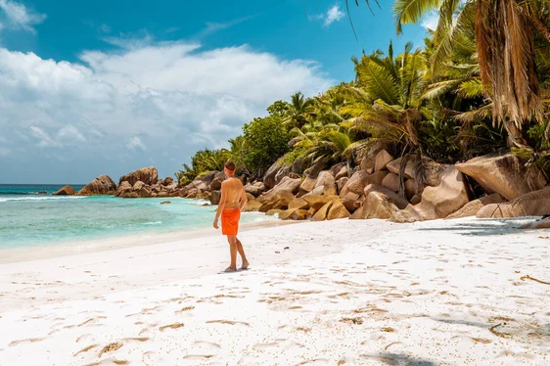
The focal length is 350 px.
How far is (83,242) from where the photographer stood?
11.3 m

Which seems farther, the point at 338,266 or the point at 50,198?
the point at 50,198

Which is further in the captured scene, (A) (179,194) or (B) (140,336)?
(A) (179,194)

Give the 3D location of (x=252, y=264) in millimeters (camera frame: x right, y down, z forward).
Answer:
(-367, 1359, 5800)

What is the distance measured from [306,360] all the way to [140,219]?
59.7 feet

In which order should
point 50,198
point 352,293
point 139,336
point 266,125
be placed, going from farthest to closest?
point 50,198 → point 266,125 → point 352,293 → point 139,336

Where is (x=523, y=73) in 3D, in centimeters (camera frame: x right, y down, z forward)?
(488, -215, 695)

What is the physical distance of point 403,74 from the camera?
16369mm

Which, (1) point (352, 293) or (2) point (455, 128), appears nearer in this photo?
(1) point (352, 293)

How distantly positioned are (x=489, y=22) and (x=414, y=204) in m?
8.55

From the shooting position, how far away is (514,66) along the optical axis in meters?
6.90

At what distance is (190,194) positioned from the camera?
4541cm

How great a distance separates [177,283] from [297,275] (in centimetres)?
155

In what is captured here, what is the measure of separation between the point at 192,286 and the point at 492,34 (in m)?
8.06

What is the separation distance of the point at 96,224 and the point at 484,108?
16.7 m

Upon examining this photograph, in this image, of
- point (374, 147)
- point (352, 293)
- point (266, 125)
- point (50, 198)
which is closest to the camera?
point (352, 293)

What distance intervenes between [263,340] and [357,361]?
0.72 metres

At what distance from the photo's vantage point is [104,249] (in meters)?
9.82

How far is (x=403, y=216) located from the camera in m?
12.3

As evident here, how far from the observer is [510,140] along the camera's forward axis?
12.4 meters

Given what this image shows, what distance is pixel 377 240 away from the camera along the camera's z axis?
7.90 meters

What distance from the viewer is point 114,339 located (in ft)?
8.75

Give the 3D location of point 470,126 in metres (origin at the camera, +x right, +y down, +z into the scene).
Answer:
(7.86, -2.27, 14.17)
